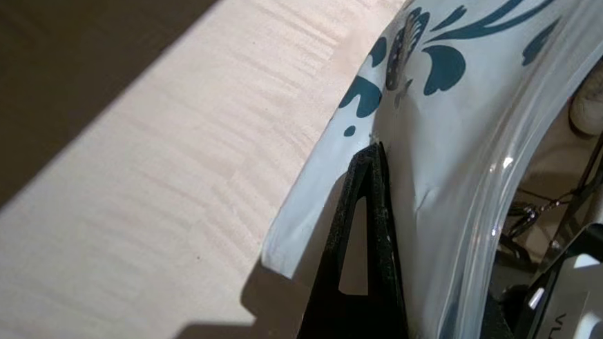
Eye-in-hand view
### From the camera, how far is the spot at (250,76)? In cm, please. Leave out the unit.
28.1

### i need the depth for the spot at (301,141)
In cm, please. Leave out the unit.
27.2

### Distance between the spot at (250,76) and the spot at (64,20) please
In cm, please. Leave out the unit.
10.9

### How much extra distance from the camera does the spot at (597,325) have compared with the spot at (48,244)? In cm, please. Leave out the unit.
9.0

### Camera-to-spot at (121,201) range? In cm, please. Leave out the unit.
24.4

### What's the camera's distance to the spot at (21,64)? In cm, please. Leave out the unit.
26.1

